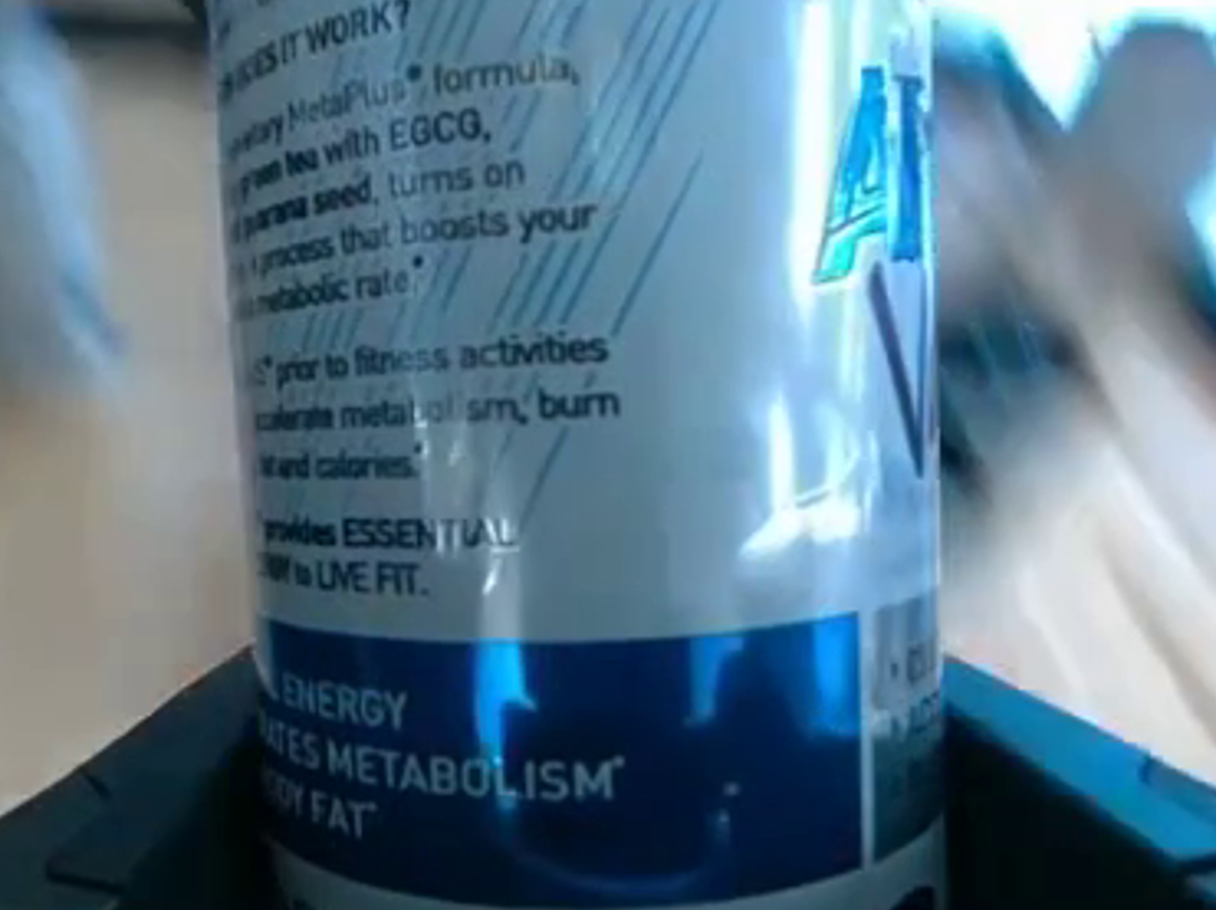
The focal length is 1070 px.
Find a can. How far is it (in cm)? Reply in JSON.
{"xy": [580, 251], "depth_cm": 6.7}
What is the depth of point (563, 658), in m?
0.07
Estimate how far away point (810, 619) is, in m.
0.07
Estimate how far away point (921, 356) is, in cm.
7.5
